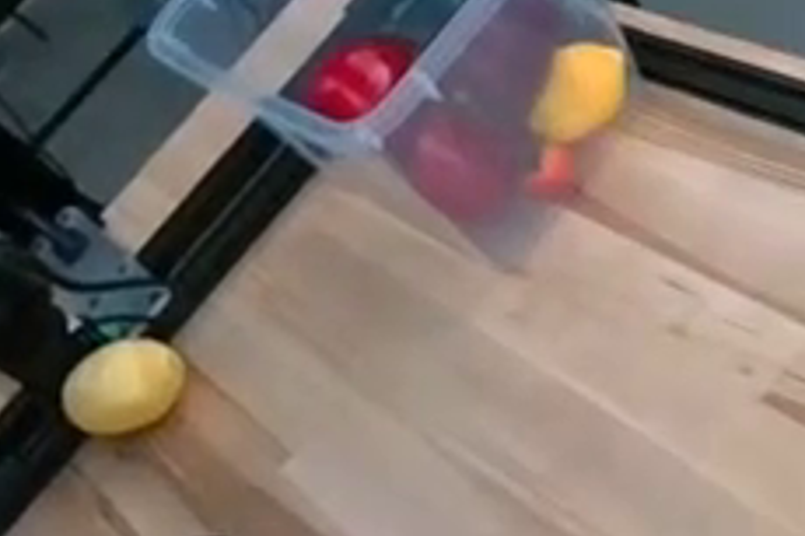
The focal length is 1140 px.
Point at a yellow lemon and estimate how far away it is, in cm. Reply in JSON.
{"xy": [582, 96], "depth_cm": 63.5}
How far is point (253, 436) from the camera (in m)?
0.694
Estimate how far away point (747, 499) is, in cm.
52.0
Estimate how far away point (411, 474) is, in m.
0.621
